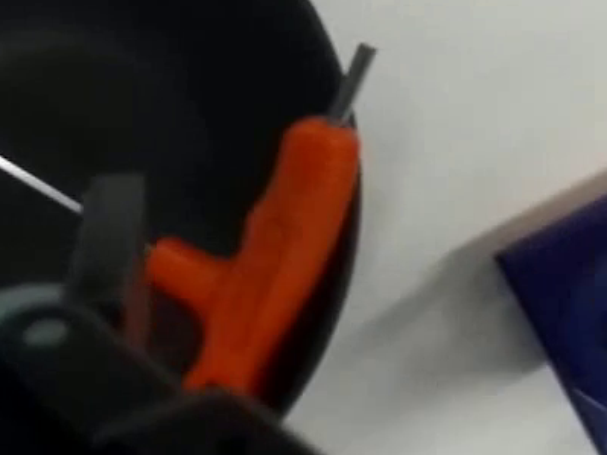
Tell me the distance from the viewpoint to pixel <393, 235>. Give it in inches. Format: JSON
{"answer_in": 12.8}

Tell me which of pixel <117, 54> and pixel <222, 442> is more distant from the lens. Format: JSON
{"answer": "pixel <117, 54>"}

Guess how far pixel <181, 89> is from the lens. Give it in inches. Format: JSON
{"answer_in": 12.5}

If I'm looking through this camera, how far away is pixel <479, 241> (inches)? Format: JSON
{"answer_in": 12.7}

